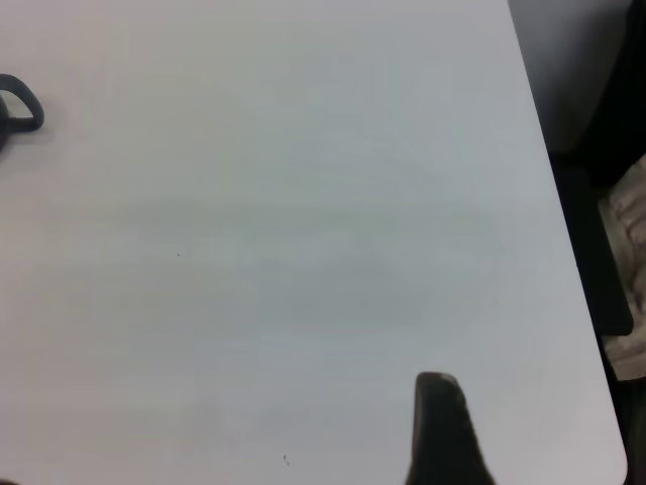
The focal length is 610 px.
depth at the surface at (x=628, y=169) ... 103.6 cm
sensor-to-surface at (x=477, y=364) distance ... 49.1 cm
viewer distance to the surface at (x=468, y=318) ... 51.0 cm
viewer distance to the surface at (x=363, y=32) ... 67.1 cm
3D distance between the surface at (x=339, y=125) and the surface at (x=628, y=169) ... 65.8 cm
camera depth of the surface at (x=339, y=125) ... 60.5 cm
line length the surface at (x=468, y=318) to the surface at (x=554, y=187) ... 16.6 cm
